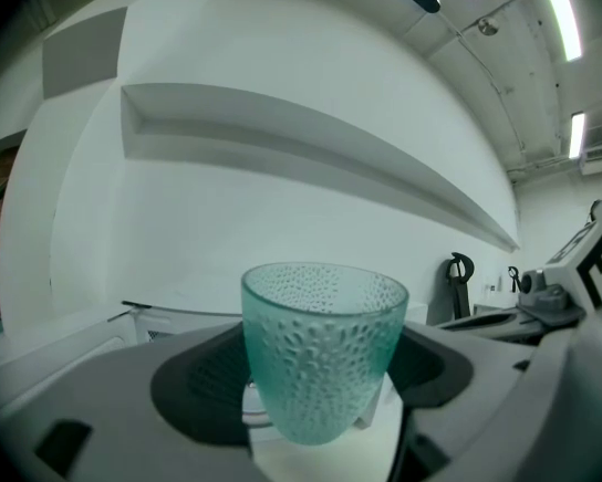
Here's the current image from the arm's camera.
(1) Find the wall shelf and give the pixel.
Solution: (299, 163)
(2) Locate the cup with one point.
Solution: (322, 352)
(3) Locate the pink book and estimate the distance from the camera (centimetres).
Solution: I can't tell, because I don't see any pink book.
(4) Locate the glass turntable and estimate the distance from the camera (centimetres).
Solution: I can't find the glass turntable in this picture.
